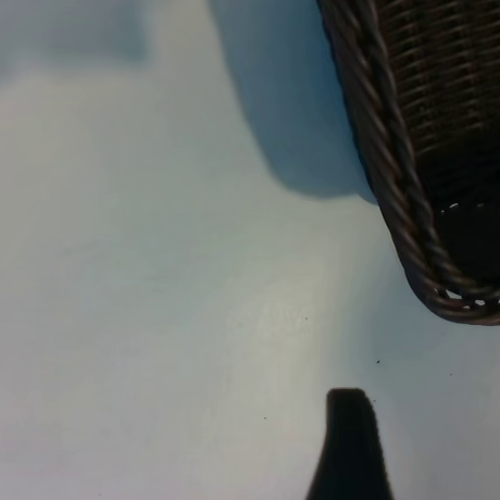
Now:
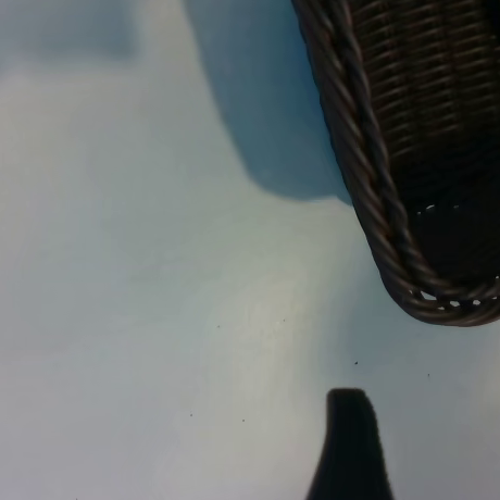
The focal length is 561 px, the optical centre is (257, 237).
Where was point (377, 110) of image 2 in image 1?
[402, 107]
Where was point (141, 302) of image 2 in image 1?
[164, 299]
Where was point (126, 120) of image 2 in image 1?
[151, 118]
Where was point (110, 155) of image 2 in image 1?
[134, 153]
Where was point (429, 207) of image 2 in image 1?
[453, 205]
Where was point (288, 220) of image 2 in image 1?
[310, 218]
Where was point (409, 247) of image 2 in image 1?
[434, 245]
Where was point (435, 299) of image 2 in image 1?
[460, 298]
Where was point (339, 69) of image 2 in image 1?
[365, 66]
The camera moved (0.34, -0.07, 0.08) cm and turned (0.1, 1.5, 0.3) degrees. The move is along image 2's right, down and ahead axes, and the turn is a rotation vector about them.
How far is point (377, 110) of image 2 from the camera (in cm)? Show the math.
Match in image 1: (402, 107)
Lens distortion: small
Without the rotation = (402, 107) rotated by (-0.1, -1.5, -0.3) degrees = (386, 108)
Disparity in x = 386 - 377 = 9 px, too small to triangulate
Depth ≈ 24.9 cm
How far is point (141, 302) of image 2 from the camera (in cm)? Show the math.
Match in image 1: (164, 299)
Lens distortion: small
Without the rotation = (164, 299) rotated by (-0.1, -1.5, -0.3) degrees = (149, 301)
Disparity in x = 149 - 141 = 8 px, too small to triangulate
Depth ≈ 26.0 cm
